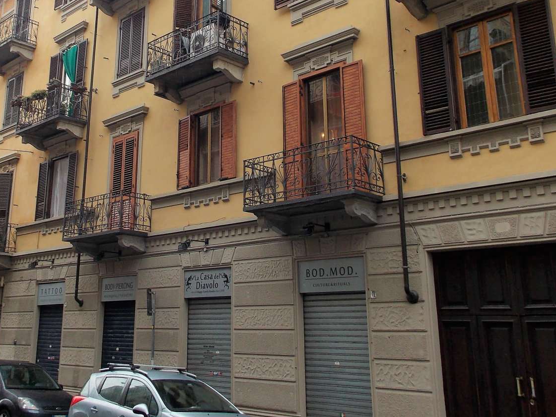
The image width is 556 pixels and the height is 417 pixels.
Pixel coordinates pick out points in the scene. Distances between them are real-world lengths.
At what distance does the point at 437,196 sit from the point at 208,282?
5713 millimetres

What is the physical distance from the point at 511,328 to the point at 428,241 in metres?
1.83

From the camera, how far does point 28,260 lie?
20.2 meters

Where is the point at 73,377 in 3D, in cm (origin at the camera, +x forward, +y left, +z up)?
(1791, 556, -459)

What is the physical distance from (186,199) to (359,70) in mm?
5314

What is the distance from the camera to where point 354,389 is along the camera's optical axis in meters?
12.6

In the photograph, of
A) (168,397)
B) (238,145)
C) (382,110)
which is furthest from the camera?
(238,145)

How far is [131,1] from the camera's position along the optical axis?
1825 centimetres

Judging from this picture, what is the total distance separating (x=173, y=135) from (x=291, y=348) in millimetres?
6147

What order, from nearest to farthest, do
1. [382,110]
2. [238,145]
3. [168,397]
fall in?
[168,397]
[382,110]
[238,145]

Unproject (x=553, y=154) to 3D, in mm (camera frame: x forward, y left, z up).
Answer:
(10606, -4105, 849)

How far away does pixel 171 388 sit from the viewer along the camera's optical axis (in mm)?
10842

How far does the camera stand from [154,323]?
52.5 feet

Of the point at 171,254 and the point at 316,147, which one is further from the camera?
the point at 171,254

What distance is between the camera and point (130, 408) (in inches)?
425

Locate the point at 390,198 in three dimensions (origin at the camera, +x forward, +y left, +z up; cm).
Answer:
(1229, -198, 21)

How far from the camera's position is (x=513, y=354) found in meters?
10.8

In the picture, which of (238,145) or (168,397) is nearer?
(168,397)

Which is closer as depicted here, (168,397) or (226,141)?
(168,397)

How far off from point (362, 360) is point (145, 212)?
22.7 ft

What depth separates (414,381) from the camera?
11537 mm

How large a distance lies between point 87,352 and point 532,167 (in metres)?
12.1

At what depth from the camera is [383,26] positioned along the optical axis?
501 inches
